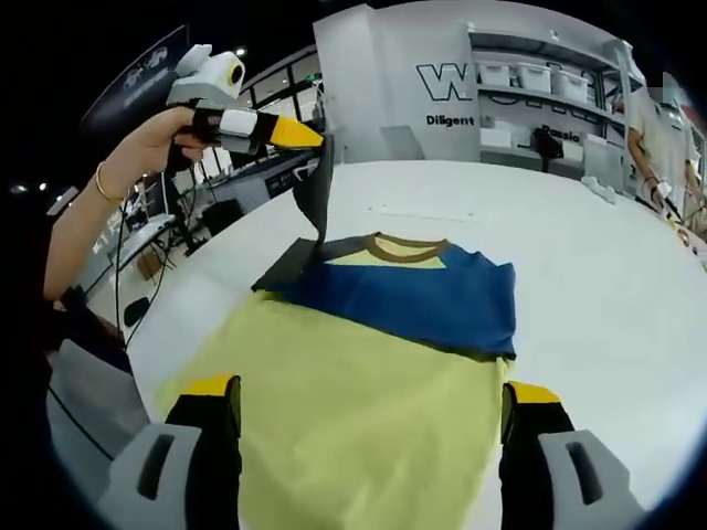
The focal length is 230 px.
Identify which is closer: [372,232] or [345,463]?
[345,463]

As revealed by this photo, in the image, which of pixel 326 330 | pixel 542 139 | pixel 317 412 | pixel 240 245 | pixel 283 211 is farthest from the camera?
pixel 542 139

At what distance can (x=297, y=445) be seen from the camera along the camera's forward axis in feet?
0.514

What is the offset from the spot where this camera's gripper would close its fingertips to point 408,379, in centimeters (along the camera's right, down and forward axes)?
(2.7, 3.8, 6.9)

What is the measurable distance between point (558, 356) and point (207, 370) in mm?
407

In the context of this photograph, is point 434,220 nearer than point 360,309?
No

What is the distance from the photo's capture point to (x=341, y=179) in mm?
845

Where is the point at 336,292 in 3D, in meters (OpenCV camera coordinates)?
(-0.039, 0.020, 0.307)

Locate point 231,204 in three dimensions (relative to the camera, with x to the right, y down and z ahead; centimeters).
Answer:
(-148.8, -79.7, 218.0)

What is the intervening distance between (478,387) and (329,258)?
0.290 m

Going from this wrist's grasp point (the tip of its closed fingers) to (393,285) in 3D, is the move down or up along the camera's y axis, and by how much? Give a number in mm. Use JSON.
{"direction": "up", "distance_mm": 44}

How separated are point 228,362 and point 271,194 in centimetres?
215.2

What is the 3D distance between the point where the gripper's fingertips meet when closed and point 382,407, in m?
0.076

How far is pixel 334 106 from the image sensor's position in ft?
6.745

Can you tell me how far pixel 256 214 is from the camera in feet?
2.276

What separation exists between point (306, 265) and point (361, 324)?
0.539 feet

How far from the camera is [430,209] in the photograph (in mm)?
484

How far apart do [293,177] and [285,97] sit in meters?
2.083

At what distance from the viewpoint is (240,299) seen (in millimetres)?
338

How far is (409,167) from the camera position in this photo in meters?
0.852

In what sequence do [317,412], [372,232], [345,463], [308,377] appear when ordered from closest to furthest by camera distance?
[345,463] → [317,412] → [308,377] → [372,232]

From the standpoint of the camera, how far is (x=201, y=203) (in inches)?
136.57

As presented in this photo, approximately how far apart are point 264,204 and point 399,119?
84.68 inches

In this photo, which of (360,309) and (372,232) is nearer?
(360,309)

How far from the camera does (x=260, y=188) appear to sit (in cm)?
198.9

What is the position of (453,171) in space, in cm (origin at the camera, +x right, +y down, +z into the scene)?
(31.0, -37.4, 72.8)

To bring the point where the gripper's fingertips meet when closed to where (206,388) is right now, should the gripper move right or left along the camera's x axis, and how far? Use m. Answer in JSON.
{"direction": "left", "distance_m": 0.081}
